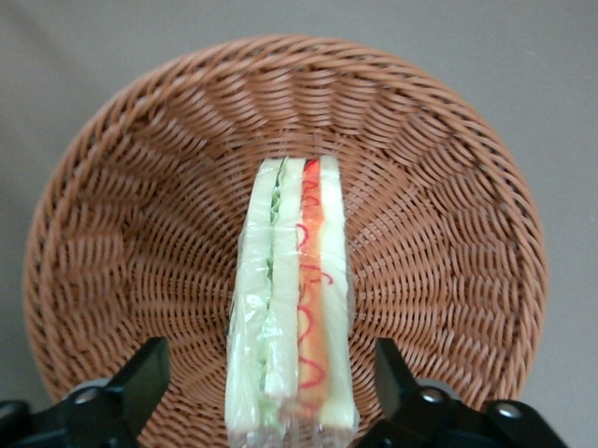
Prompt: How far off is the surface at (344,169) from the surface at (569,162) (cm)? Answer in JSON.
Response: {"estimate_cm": 15.8}

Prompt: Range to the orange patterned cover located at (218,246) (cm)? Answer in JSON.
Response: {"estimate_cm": null}

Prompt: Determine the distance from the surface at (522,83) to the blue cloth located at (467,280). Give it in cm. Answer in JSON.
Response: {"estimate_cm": null}

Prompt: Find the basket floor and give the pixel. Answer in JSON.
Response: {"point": [168, 233]}

